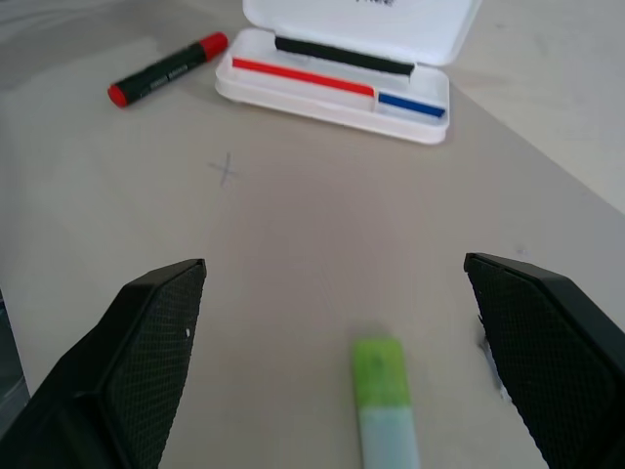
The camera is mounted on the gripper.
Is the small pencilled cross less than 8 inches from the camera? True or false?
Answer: false
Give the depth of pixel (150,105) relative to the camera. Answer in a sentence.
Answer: It's 12.1 inches away.
